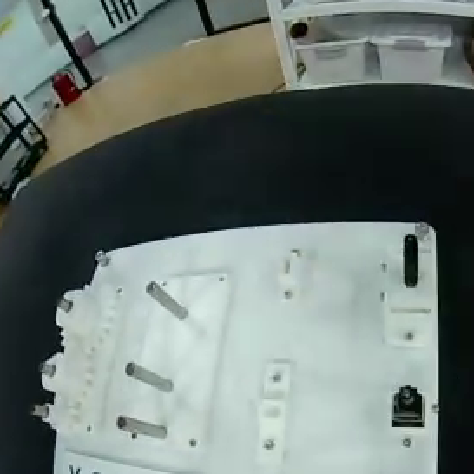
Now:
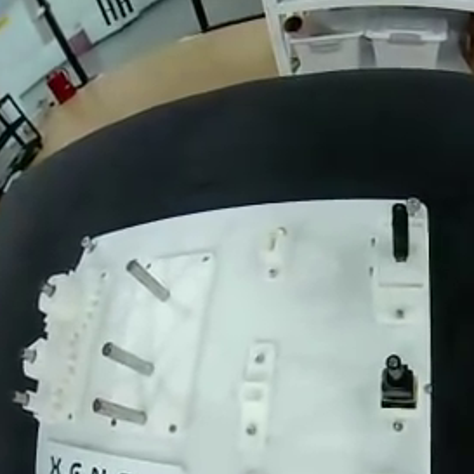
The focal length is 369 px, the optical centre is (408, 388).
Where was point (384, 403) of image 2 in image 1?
[395, 423]
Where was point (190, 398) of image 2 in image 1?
[209, 414]
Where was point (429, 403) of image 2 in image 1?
[436, 421]
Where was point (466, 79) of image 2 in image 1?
[472, 95]
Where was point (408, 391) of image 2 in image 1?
[418, 412]
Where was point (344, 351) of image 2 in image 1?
[357, 372]
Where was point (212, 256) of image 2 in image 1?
[228, 276]
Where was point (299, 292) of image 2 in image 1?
[313, 314]
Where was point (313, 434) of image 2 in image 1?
[328, 450]
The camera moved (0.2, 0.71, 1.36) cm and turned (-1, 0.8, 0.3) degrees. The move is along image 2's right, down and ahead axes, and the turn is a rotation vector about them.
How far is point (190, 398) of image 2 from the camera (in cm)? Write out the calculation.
Same point in image 1: (209, 414)
Lens distortion: too large to triangulate
Depth ≈ 18.5 cm
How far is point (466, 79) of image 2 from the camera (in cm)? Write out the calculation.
Same point in image 1: (472, 95)
Lens distortion: too large to triangulate
Depth ≈ 28.4 cm
